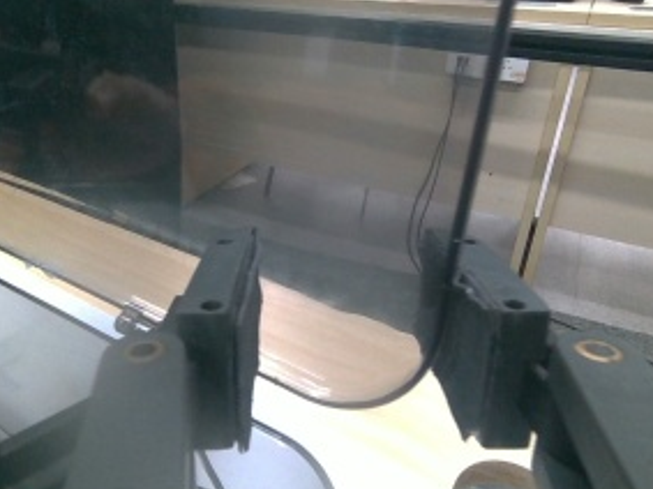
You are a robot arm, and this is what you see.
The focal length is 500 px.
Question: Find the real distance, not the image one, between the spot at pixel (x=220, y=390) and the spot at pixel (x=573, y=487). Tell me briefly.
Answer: Estimated: 1.9 in.

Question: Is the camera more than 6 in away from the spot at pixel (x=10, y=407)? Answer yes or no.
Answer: yes

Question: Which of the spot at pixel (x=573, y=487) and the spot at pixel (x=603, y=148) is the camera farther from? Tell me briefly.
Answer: Looks like the spot at pixel (x=603, y=148).

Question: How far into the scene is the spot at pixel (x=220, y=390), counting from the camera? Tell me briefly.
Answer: Estimated at 2.9 in.

